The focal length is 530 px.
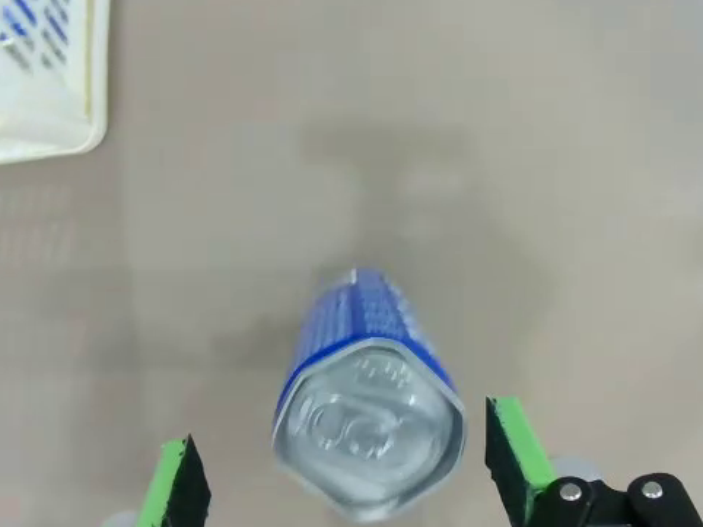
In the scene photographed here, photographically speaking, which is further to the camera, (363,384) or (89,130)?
(89,130)

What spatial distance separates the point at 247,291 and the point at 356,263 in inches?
2.21

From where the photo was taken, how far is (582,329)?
0.928 feet

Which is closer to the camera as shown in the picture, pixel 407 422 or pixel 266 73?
pixel 407 422

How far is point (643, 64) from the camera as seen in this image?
27.5 centimetres

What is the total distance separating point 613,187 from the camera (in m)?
0.278

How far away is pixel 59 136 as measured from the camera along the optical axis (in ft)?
0.683

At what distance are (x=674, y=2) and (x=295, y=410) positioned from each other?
343 mm

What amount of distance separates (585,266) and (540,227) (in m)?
0.037

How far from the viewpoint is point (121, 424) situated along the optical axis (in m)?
0.256

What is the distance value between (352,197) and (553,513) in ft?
0.630

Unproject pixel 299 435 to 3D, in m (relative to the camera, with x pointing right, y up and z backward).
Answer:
(-0.013, -0.046, -0.136)

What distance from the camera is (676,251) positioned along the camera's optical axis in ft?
0.943

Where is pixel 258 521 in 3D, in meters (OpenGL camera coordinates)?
(-0.050, -0.145, -0.270)

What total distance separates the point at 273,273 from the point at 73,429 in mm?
143

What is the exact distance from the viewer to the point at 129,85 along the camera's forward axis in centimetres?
24.1

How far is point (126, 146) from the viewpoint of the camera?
24.4 cm

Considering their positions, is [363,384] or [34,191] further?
[34,191]

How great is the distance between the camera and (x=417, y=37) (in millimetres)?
257

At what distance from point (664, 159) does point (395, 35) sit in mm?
178

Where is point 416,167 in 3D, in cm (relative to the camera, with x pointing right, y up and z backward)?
(3.3, 4.8, -26.3)
